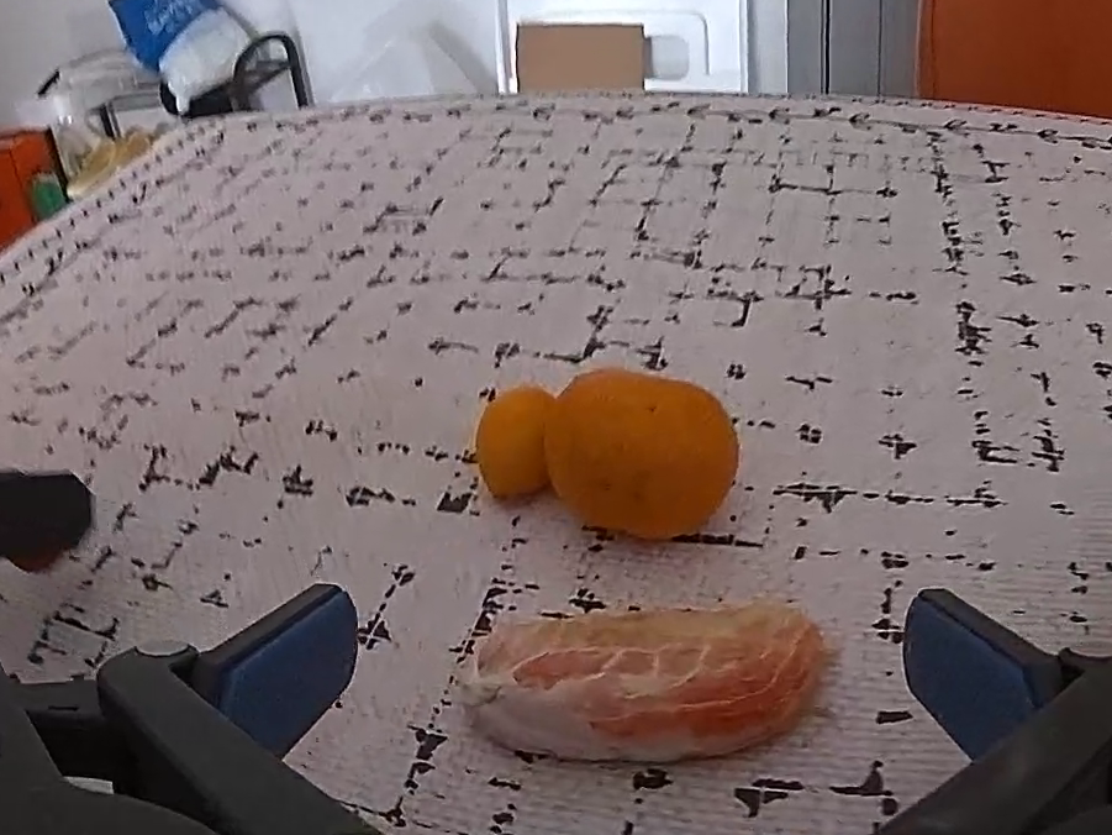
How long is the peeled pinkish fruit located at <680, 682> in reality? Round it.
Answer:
7 centimetres
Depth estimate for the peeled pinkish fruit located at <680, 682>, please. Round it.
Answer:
15 centimetres
